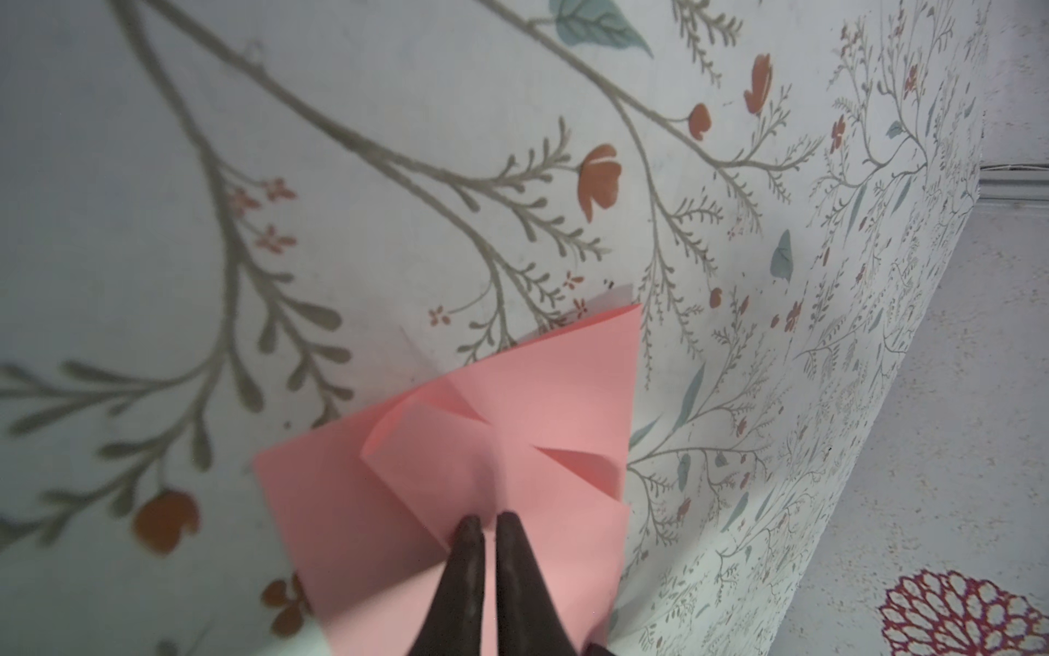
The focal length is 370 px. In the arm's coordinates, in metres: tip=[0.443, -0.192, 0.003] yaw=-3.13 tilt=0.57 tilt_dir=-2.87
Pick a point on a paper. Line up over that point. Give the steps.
Paper: pixel (511, 435)
Spot straight below the gripper: (480, 522)
Error right in the image ~ 0.009 m
Error up in the image ~ 0.023 m
Image right, in the arm's axes = (cos(yaw), sin(yaw)) = (cos(-3.13), sin(-3.13)) = (-1.000, -0.012)
Image up, in the arm's axes = (-sin(yaw), cos(yaw)) = (0.012, -1.000)
Move = error right * image right + error up * image up = 0.009 * (-1.000, -0.012) + 0.023 * (0.012, -1.000) = (-0.009, -0.023) m
New position = tip + move = (0.443, -0.192) + (-0.009, -0.023) = (0.434, -0.215) m
Distance to move = sqrt((-0.009)**2 + (-0.023)**2) = 0.025 m
Already lined up (within 0.02 m)? 0.025 >= 0.02, so no
